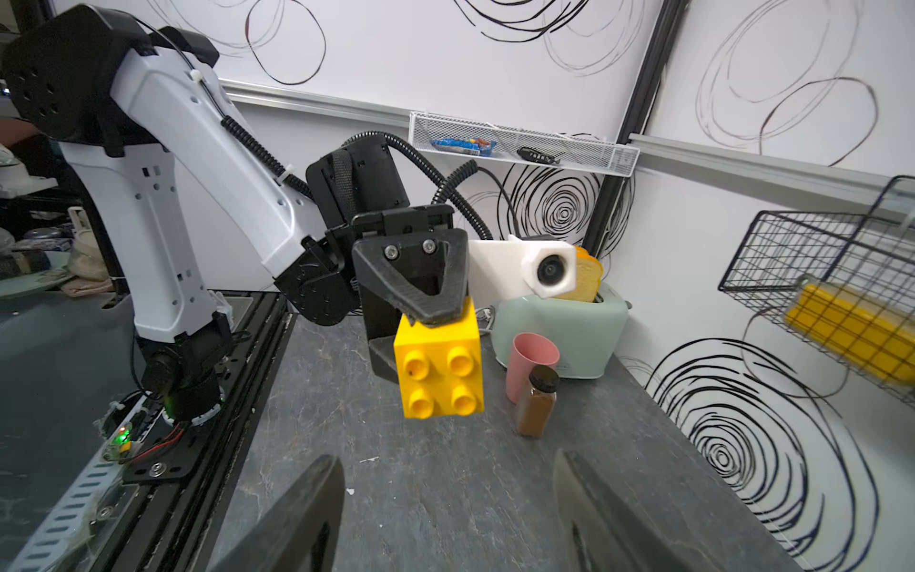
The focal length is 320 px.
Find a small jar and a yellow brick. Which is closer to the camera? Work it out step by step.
Small jar: pixel (538, 392), depth ≈ 47.4 cm
Yellow brick: pixel (440, 368), depth ≈ 11.8 cm
Comparison: 11.8 < 47.4
Answer: yellow brick
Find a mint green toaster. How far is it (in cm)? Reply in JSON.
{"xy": [583, 326], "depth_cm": 56.9}
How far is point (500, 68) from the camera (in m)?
0.614
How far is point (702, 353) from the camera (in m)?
0.566
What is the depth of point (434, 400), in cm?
12.0
